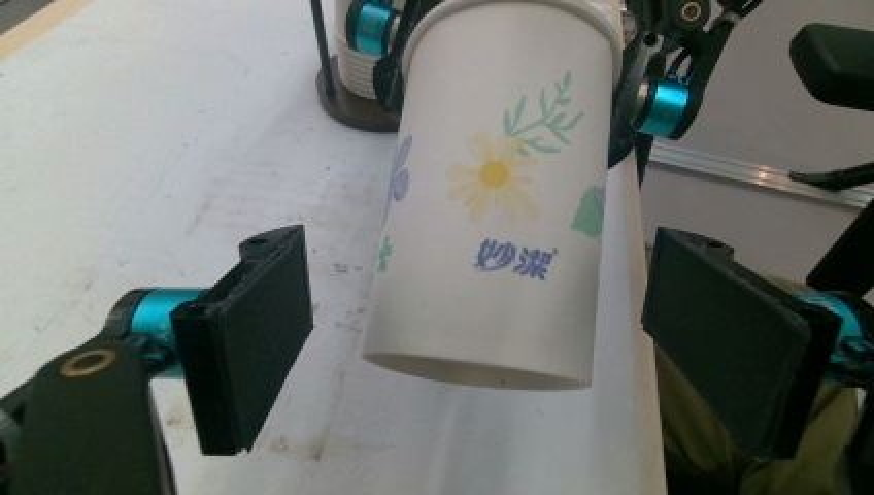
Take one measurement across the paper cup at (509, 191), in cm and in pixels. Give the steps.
Physical size ~ 4.9 cm
Opposite edges: (393, 181), (602, 200)
Size in the image = sqrt((602 - 393)**2 + (200 - 181)**2) = 210 px
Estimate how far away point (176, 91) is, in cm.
35.2
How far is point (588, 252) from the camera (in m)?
0.101
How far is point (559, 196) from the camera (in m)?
0.097
